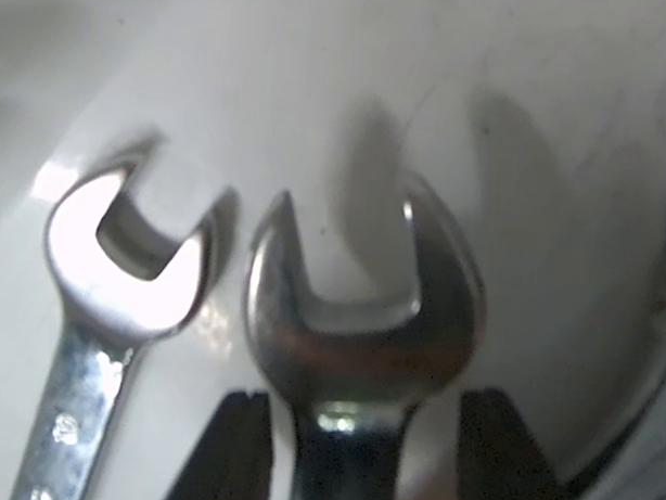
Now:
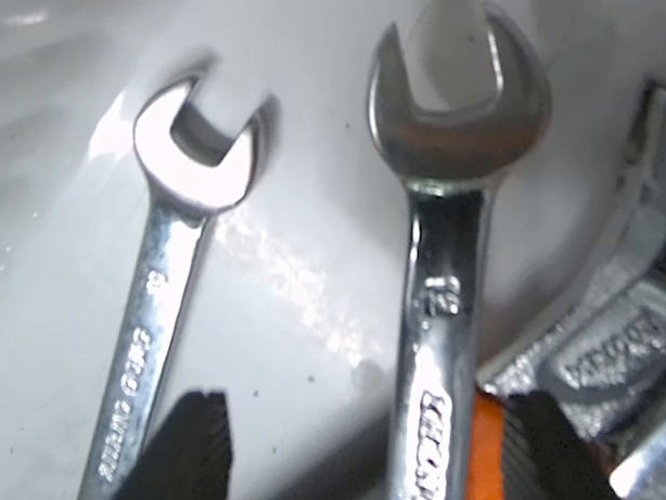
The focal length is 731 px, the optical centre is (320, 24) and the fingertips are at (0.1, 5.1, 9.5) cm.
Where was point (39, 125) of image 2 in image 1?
out of view
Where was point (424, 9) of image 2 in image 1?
[426, 93]
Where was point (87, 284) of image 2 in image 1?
out of view
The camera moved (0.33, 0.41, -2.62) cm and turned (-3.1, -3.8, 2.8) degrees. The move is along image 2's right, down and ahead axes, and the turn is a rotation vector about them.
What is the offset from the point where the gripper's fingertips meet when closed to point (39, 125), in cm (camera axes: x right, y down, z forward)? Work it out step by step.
In image 1: out of view, so can't triangulate
Depth by eye ≈ 12.7 cm
Right of the camera ≈ -4.9 cm
Down from the camera ≈ 1.6 cm
Offset = (right, down, depth) − fingertips = (-4.9, 1.6, 12.7) − (0.1, 5.1, 9.5) = (-5.0, -3.5, 3.2) cm
If I closed now, would that point be between the fingertips? no
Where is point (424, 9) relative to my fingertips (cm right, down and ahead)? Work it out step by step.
In image 1: (426, 93)
Lens distortion: small
Without the rotation = (426, 93) rotated by (3.1, 3.8, -2.8) degrees = (478, 47)
Shift in x = 478 − 424 = 54 px
Pixels from centre = 478 − 320 = 158 px
Depth = (focal length × move right − pixels from centre × move ahead) / shift = (731 × 0.33 − 158 × (-2.62)) / 54 = (241.23 − (-413.96)) / 54 = 655.19 / 54 = 12.1 cm
Right of the camera = (x − centre x) × depth / focal length = (424 − 320) × 12.1 / 731 = 1.7 cm
Down from the camera = (y − centre y) × depth / focal length = (9 − 24) × 12.1 / 731 = -0.2 cm
Offset = (right, down, depth) − fingertips = (1.7, -0.2, 12.1) − (0.1, 5.1, 9.5) = (1.6, -5.3, 2.6) cm
If I closed now, would that point be between the fingertips? no
